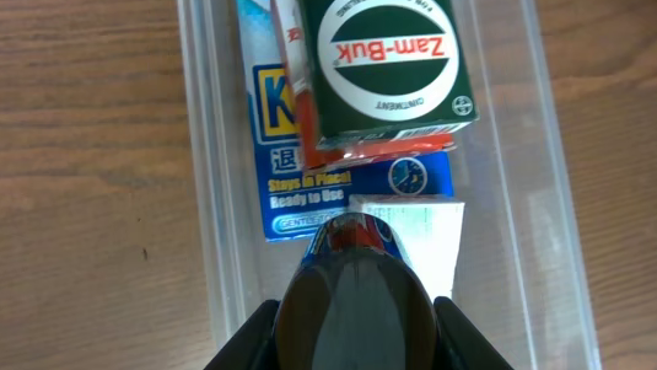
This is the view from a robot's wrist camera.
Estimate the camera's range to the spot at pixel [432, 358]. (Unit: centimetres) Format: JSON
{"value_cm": 7.4}

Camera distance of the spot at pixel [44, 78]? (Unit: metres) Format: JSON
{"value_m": 0.223}

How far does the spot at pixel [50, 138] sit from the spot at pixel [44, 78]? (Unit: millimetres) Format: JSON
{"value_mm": 34}

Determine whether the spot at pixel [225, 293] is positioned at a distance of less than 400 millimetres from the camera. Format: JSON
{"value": true}

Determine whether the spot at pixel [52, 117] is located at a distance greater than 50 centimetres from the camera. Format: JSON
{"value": false}

